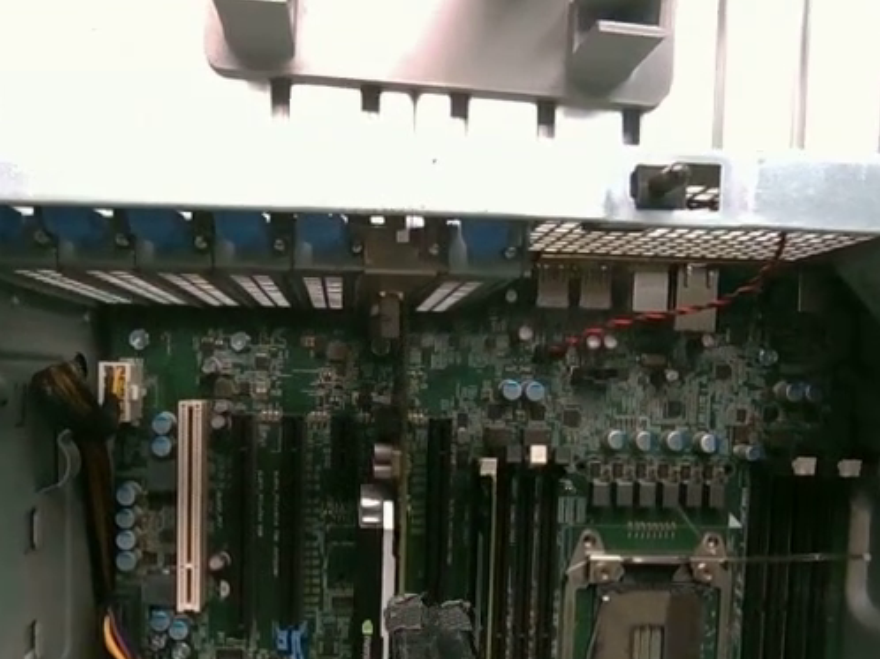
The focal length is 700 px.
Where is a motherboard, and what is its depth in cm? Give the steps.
Location: (562, 454)
Opposite edges: (115, 496), (747, 490)
Size in pixels = √((747 − 115)² + (496 − 490)²) = 632 px
Physical size ≈ 27.3 cm
Distance = focal length × physical size ÷ size in pixels = 700 × 27.3 ÷ 632 = 30.2 cm
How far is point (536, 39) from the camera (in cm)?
30.9
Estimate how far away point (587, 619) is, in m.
0.30
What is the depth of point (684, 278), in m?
0.27
